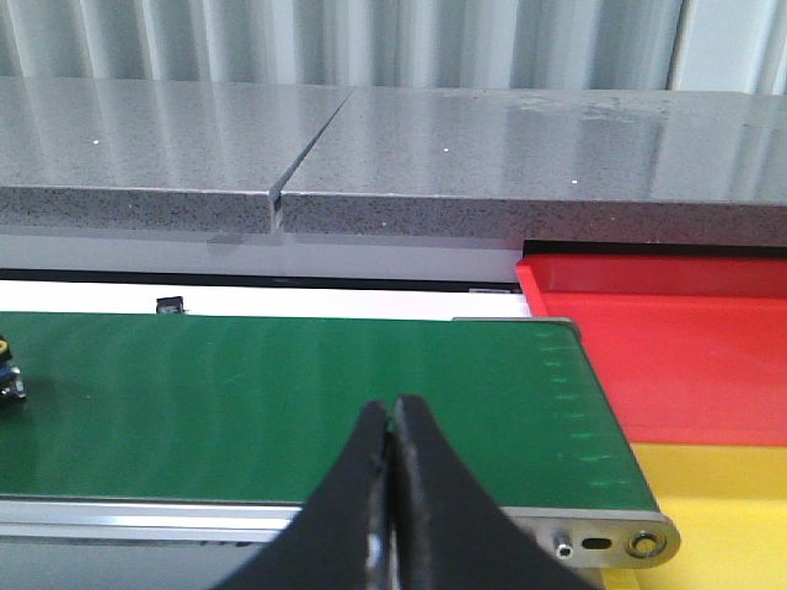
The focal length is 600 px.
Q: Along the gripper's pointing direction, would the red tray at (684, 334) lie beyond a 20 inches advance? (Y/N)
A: N
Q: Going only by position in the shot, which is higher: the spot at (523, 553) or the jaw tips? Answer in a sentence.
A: The jaw tips are higher in the shot.
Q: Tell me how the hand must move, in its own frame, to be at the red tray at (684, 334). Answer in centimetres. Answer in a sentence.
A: The TCP reaches the red tray at (684, 334) after a tool-frame translation of 23.3 centimetres right, 14.4 centimetres down and 35.2 centimetres forward.
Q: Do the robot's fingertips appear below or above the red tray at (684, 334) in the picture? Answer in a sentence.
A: The robot's fingertips appear below the red tray at (684, 334) in the picture.
